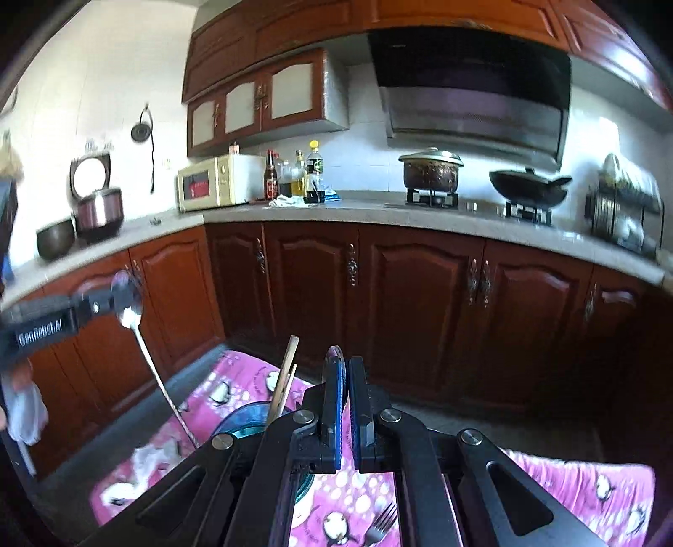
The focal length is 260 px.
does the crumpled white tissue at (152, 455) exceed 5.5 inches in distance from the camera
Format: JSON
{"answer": true}

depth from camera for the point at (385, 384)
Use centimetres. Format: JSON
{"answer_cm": 103.5}

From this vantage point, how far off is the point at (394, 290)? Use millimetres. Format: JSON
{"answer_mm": 851}

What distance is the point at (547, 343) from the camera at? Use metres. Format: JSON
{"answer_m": 0.660}

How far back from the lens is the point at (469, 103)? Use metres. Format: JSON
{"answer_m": 0.797}

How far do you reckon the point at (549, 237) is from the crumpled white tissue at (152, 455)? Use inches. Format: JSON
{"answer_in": 39.8}

